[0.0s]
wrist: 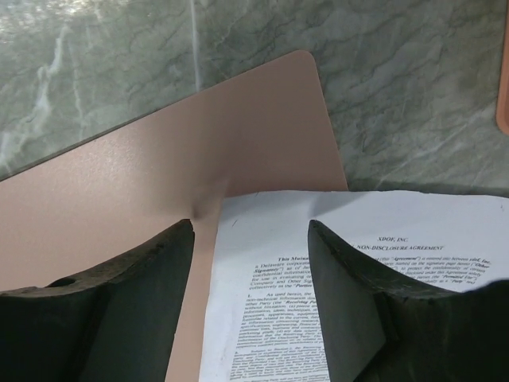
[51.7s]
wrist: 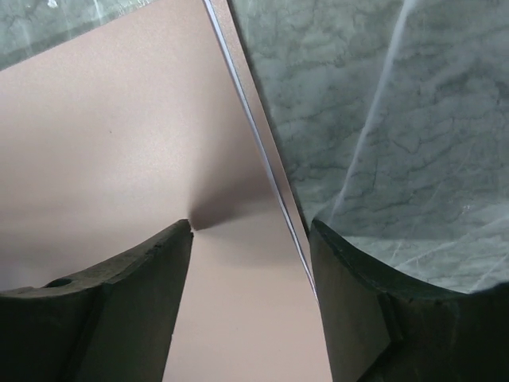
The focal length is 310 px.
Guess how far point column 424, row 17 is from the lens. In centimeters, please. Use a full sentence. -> Point column 424, row 17 has a depth from the camera of 9.2cm.
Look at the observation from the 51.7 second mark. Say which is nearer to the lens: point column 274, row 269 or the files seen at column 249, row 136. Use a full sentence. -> Comparing point column 274, row 269 with the files seen at column 249, row 136, the nearer to the camera is the files seen at column 249, row 136.
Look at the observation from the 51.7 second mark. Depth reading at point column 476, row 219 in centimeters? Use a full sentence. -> The camera is separated from point column 476, row 219 by 12.7cm.
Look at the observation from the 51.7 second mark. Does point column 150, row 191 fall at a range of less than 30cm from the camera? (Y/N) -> Y
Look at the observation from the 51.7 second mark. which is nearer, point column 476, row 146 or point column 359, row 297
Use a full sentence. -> Comparing how far point column 476, row 146 and point column 359, row 297 are from the camera, the nearer is point column 359, row 297.
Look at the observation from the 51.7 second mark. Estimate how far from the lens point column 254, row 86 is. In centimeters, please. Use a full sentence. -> The distance from the camera to point column 254, row 86 is 11.6cm.
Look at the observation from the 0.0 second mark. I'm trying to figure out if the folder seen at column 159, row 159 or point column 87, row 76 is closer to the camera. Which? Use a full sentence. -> The nearer to the camera, of the folder seen at column 159, row 159 and point column 87, row 76, is point column 87, row 76.
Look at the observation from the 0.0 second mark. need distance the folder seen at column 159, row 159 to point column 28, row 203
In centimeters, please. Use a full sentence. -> Between the folder seen at column 159, row 159 and point column 28, row 203, the distance is 6.4cm.
